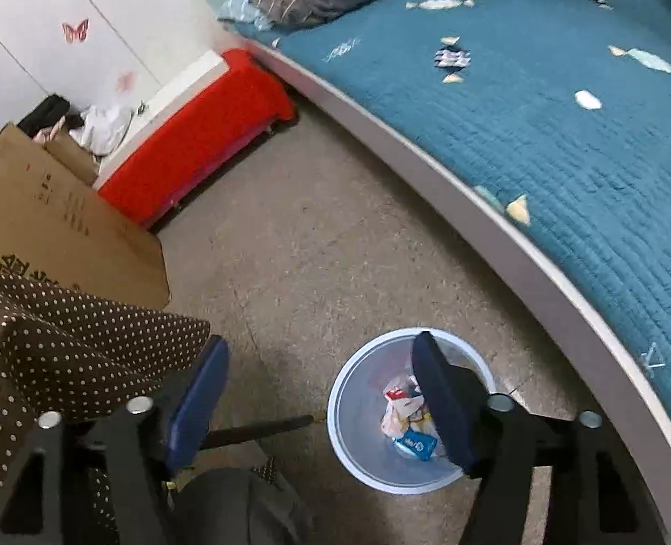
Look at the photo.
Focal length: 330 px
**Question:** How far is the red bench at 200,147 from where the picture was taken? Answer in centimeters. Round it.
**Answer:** 111 cm

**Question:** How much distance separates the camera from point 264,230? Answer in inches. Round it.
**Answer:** 42 in

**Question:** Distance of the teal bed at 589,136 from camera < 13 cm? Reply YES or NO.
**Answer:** NO

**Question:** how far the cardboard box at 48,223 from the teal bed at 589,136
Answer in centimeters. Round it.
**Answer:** 121 cm

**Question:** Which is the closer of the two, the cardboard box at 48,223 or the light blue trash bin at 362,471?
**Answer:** the light blue trash bin

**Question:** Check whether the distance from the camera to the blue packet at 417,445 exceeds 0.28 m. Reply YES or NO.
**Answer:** YES

